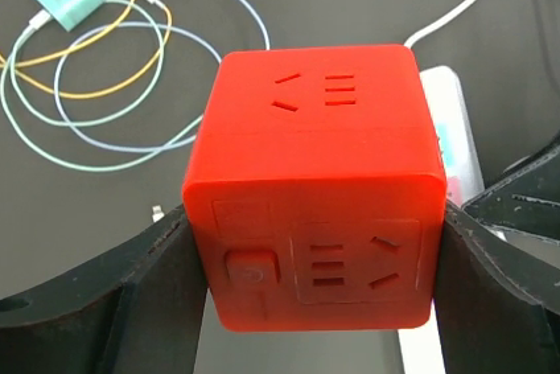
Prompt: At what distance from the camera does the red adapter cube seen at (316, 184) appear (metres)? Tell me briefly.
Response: The red adapter cube seen at (316, 184) lies at roughly 0.111 metres from the camera.

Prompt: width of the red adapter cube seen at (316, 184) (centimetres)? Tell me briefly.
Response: The red adapter cube seen at (316, 184) is approximately 5.7 centimetres in width.

